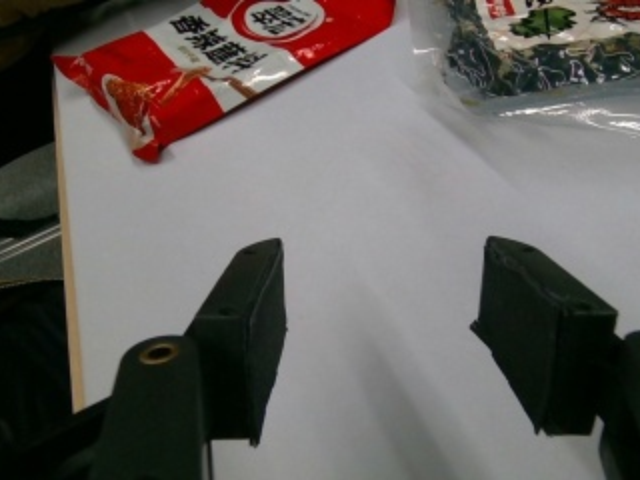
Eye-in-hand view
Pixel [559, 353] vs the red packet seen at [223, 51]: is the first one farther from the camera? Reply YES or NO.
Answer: NO
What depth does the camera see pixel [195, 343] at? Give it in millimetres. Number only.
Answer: 70
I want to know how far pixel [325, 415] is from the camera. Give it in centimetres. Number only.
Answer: 14.8
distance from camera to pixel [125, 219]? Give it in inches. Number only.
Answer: 9.2
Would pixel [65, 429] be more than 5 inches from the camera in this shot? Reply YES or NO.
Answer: NO
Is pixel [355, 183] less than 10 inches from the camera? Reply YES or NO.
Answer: YES
